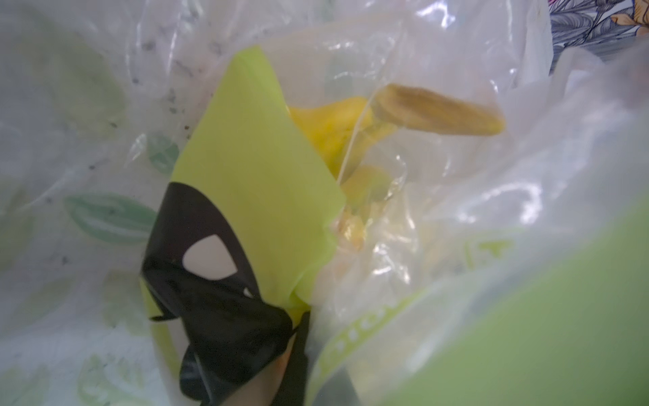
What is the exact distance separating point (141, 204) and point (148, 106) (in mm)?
42

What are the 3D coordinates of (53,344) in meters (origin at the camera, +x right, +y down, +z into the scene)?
(-0.108, 0.057, 0.093)

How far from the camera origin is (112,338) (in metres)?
0.105

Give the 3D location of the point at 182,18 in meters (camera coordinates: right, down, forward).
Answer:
(-0.062, -0.076, 0.104)

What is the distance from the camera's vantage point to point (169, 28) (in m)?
0.102

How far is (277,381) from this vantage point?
0.247 feet

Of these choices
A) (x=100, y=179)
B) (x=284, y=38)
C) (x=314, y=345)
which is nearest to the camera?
(x=314, y=345)

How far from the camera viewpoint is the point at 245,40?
0.398 feet

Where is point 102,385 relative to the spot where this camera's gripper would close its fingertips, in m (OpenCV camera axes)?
(-0.099, 0.031, 0.009)

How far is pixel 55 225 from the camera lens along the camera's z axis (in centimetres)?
8.9

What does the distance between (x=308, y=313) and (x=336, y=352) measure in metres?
0.020

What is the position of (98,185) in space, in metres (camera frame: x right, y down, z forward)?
(-0.091, -0.004, 0.095)

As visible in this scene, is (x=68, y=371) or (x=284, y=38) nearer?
(x=68, y=371)

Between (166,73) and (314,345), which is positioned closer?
(314,345)

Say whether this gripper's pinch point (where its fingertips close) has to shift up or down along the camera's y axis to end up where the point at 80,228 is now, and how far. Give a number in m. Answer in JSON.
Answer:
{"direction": "up", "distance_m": 0.038}

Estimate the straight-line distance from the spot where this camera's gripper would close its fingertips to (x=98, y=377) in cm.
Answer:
10.3

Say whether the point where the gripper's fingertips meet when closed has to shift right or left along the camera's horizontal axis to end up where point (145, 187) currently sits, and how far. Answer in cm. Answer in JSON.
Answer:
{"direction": "left", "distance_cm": 7.9}

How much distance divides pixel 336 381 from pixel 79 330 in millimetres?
113

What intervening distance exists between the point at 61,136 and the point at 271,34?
10.6 centimetres

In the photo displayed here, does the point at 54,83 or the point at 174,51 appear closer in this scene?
the point at 54,83

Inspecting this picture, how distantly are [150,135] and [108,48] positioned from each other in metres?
0.033

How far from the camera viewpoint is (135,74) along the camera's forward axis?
0.097m

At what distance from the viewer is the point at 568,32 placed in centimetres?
56.2

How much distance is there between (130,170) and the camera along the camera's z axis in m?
0.101

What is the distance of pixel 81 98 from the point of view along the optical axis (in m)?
0.088

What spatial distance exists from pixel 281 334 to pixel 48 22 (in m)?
0.135

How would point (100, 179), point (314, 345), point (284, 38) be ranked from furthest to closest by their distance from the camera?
point (284, 38) → point (100, 179) → point (314, 345)
